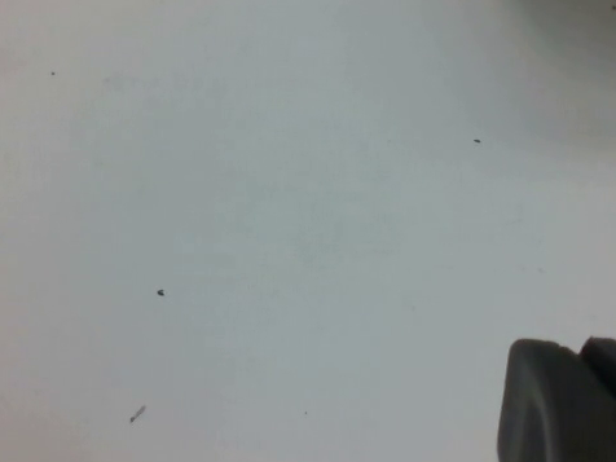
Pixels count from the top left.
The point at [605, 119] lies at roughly 39.0 cm from the camera.
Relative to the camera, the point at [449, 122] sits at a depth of 37.7 cm.
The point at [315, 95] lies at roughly 38.4 cm from the camera.
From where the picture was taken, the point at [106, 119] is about 35.4 cm away.
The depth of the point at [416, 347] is 27.3 cm.
